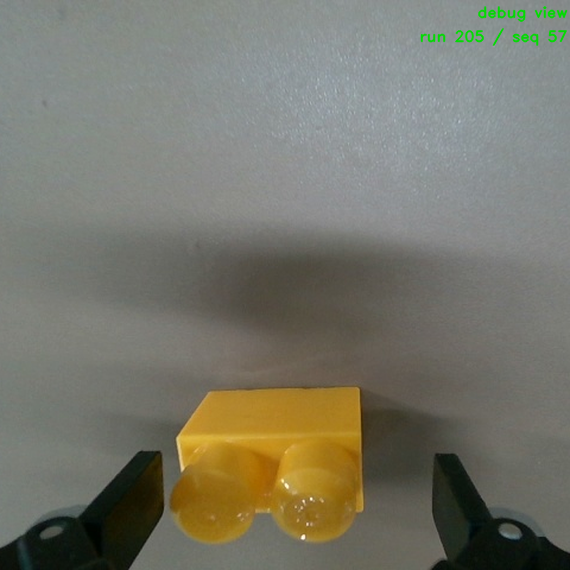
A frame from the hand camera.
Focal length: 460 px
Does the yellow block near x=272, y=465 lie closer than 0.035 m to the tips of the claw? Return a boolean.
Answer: true
